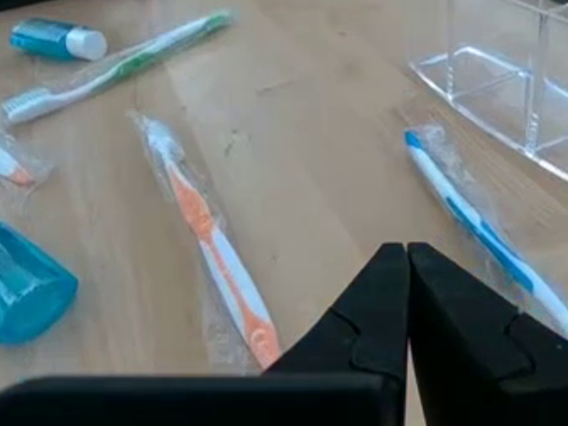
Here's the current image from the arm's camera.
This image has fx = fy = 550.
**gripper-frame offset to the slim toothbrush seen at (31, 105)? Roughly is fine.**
Measured from the fingertips in the end effector's frame, the slim toothbrush seen at (31, 105) lies 0.22 metres to the left, 0.03 metres down and 0.25 metres forward.

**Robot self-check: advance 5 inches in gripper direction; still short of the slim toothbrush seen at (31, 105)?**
yes

